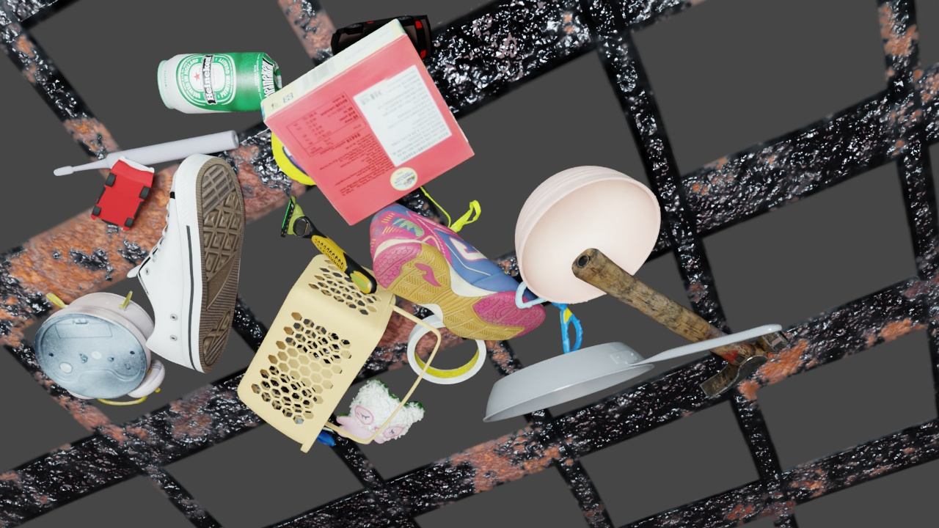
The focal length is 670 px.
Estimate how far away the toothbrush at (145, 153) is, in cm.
67.1
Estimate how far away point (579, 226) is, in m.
0.652
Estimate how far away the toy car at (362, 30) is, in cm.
61.7
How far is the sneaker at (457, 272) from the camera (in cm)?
72.7
